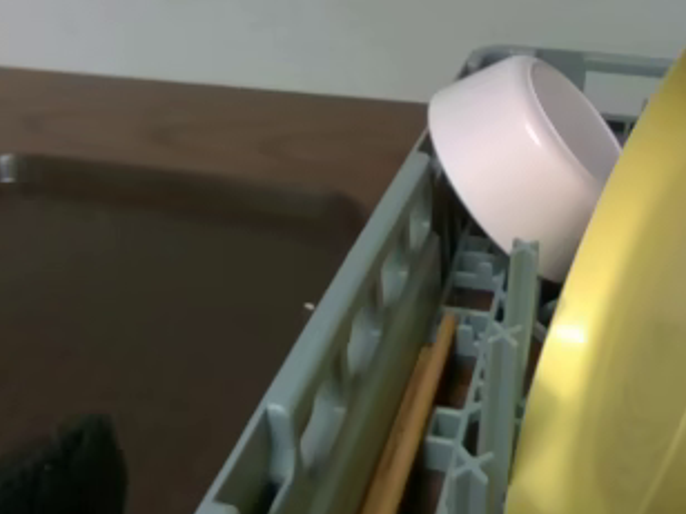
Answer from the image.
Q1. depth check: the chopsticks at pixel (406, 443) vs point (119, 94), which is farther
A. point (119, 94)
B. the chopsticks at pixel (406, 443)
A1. A

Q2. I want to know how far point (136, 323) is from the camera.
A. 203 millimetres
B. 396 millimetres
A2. B

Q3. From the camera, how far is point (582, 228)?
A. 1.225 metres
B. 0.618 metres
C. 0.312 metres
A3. C

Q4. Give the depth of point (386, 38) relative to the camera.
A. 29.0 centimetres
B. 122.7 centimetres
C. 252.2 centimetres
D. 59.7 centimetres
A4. D

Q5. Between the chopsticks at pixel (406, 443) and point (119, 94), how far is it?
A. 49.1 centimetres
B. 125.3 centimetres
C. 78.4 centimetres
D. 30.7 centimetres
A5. A

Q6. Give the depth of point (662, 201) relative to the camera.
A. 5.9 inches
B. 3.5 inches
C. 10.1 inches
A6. C

